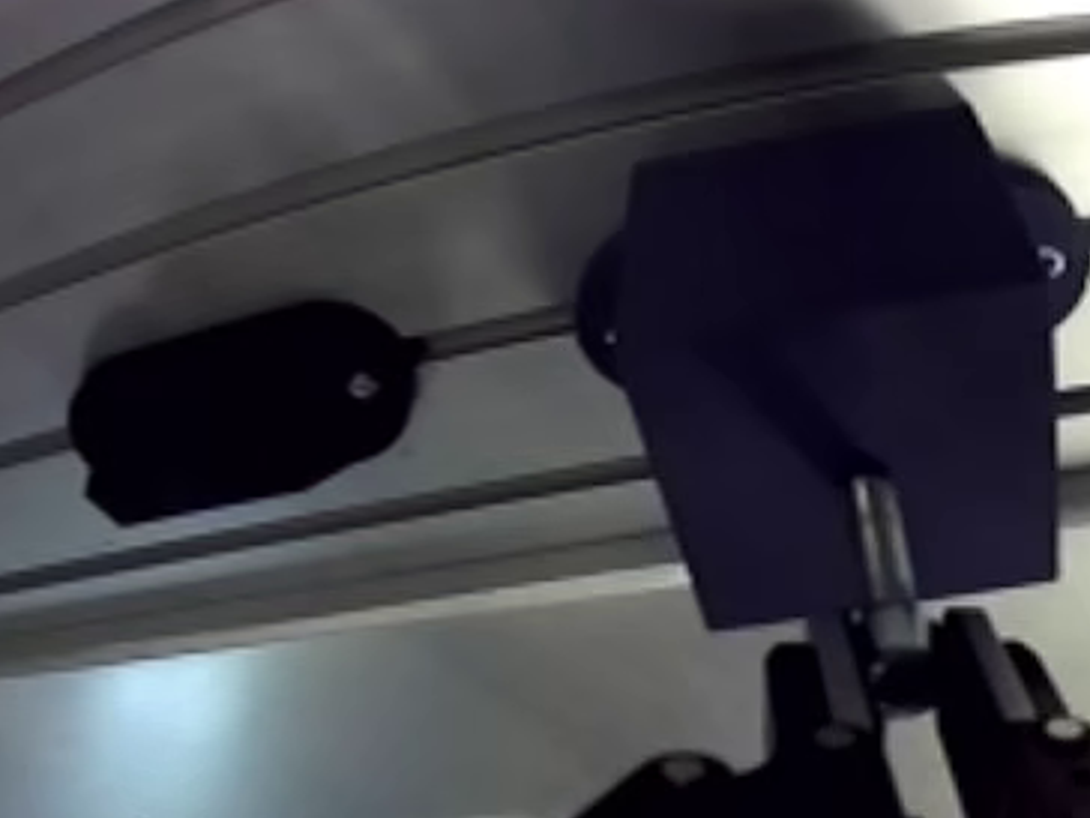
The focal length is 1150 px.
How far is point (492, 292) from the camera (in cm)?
26.4
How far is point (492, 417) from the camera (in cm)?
29.2
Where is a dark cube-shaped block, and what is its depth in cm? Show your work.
Location: (839, 358)
Endpoints: (630, 400), (1053, 335)
Apparent size = sqrt((1053 - 630)**2 + (400 - 335)**2) = 428 px
Real size ~ 7.4 cm
Depth = focal length * real size / apparent size = 1150 * 7.4 / 428 = 19.9 cm
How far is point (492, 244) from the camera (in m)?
0.26
